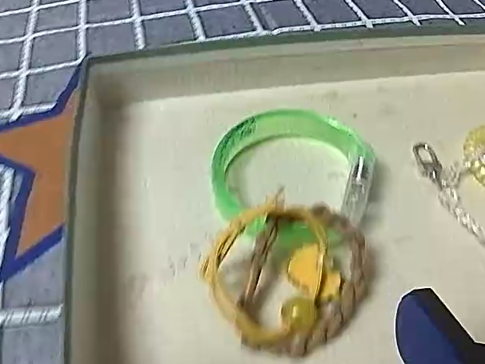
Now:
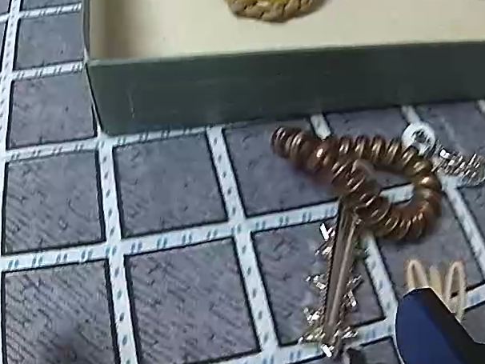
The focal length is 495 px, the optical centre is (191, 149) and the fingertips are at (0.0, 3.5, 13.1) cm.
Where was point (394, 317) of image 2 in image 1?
out of view
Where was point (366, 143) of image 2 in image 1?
out of view
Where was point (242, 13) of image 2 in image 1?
[256, 348]
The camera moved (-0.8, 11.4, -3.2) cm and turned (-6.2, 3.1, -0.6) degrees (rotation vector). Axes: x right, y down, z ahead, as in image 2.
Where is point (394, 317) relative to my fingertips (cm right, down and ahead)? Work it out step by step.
In image 1: out of view, so can't triangulate
Estimated depth ≈ 13.4 cm
Right of the camera ≈ 6.1 cm
Down from the camera ≈ 5.0 cm
Offset = (right, down, depth) - fingertips = (6.1, 5.0, 13.4) - (0.0, 3.5, 13.1) = (6.1, 1.5, 0.3) cm
Between the fingers? no
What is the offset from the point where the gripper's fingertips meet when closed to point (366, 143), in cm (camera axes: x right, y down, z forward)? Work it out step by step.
In image 1: out of view, so can't triangulate
Estimated depth ≈ 16.2 cm
Right of the camera ≈ 6.0 cm
Down from the camera ≈ -0.2 cm
Offset = (right, down, depth) - fingertips = (6.0, -0.2, 16.2) - (0.0, 3.5, 13.1) = (6.0, -3.7, 3.1) cm
Between the fingers? no
